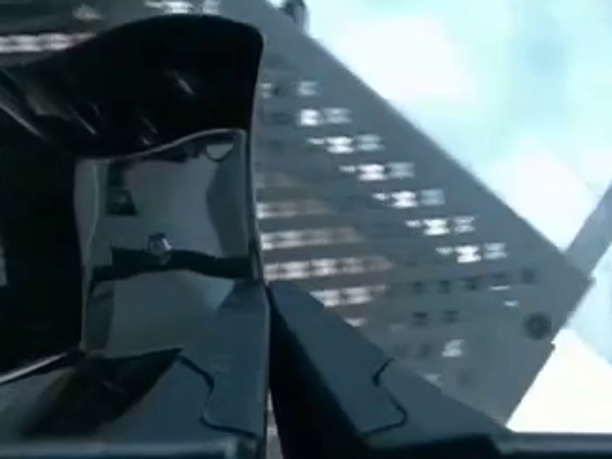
Pixel (169, 63) or pixel (559, 287), which one's closer? Answer in a sentence.
=> Depth-wise, of pixel (559, 287) and pixel (169, 63), the nearer is pixel (169, 63).
Give me the range from the camera to pixel (10, 84). Answer in a sentence.
=> The distance between the lens and pixel (10, 84) is 4.7 in.
Give an estimate of the distance between the square mini plate at pixel (101, 217) and pixel (573, 118). Answer in a sentence.
=> Going straight from the square mini plate at pixel (101, 217) to pixel (573, 118) covers 59.1 in.
From this vantage point, how far off is the square mini plate at pixel (101, 217)? Answer in a sentence.
=> The camera is separated from the square mini plate at pixel (101, 217) by 4.9 in.
Report the depth value at pixel (493, 145). Answer in a sentence.
=> The camera depth at pixel (493, 145) is 55.0 in.
Estimate how far pixel (431, 367) lies from pixel (330, 162) in the physical scene. Answer in a sentence.
=> The vector from pixel (330, 162) to pixel (431, 367) has a length of 3.2 in.
How far away does pixel (573, 118) sit from the point where this was shot? Answer in a sentence.
=> From the lens, pixel (573, 118) is about 57.6 in away.
